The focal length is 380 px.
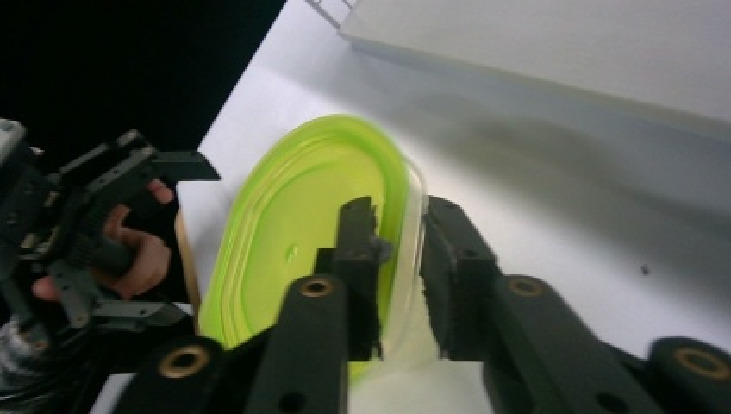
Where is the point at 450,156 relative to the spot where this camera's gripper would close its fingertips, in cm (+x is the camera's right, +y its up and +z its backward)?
(3.2, 3.0, -6.5)

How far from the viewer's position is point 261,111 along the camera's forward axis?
1.168 ft

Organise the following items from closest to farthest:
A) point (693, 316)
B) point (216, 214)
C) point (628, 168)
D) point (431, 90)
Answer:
point (693, 316), point (628, 168), point (431, 90), point (216, 214)

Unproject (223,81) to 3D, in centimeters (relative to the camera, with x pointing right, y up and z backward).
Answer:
(-21.5, 18.9, -56.8)

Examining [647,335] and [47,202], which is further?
[47,202]

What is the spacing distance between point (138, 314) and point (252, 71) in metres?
0.298

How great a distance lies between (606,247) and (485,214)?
0.149 feet

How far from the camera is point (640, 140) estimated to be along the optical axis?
0.405 ft

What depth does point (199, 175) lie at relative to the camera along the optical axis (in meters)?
0.249

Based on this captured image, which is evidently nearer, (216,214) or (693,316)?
(693,316)

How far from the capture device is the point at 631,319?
11.0 centimetres

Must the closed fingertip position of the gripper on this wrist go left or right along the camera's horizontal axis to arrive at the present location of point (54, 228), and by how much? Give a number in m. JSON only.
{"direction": "left", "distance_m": 0.194}

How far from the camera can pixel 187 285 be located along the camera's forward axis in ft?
1.087

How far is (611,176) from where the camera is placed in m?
0.126

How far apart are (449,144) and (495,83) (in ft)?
0.112

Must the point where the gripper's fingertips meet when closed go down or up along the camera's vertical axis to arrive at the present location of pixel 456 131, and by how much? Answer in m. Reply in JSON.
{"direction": "up", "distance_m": 0.042}

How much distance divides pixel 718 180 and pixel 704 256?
23mm

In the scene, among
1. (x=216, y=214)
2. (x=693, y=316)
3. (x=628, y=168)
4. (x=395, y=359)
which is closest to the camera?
(x=693, y=316)

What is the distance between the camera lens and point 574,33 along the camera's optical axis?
0.136 m

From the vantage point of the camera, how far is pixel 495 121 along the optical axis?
0.167 m

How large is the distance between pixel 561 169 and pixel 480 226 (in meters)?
0.037

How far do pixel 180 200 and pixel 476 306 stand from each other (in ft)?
1.382

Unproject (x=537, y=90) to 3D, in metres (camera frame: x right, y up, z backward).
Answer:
(0.072, 0.049, -0.157)

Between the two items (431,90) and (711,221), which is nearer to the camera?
(711,221)

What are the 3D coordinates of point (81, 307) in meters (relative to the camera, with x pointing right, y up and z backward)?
(-0.153, -0.055, -0.202)

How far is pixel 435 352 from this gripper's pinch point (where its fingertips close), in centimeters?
6.6

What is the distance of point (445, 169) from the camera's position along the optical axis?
0.580 feet
